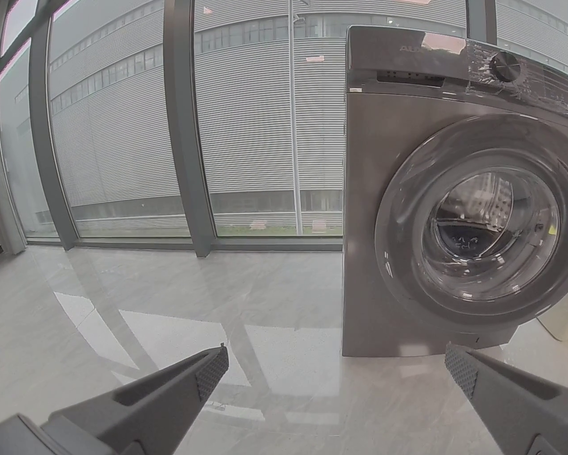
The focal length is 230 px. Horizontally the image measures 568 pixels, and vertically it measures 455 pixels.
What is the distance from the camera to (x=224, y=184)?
1305mm

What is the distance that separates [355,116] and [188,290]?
1.025 m

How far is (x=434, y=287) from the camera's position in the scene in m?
0.441

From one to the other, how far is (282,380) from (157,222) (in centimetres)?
131.8

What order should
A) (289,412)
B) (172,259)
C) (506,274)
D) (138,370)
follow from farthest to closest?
(172,259) > (138,370) > (289,412) > (506,274)

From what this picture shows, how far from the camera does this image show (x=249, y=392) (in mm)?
582

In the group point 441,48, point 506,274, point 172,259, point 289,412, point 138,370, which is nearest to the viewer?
point 441,48

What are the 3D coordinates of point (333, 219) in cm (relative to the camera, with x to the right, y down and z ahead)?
(27.2, -4.4, 126.2)

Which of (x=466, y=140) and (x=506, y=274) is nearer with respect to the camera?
(x=466, y=140)

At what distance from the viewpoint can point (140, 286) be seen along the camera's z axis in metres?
1.115

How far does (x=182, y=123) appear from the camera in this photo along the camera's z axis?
1078 millimetres

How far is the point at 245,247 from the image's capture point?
1.352 metres

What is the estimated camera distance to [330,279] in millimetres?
1025

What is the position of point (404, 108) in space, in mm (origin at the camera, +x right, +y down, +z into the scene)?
(198, -208, 334)

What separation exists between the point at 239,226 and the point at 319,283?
628 millimetres

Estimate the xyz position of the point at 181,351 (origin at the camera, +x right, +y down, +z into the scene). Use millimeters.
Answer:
(-376, 428, 738)

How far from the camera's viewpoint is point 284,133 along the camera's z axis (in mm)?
1124

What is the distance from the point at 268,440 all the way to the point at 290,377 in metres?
0.194

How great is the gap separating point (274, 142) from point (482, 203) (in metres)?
0.982

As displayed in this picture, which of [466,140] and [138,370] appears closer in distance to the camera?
[466,140]

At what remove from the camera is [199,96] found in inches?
44.35

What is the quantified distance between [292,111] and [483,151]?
92.3cm

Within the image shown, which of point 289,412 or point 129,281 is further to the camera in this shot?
point 129,281
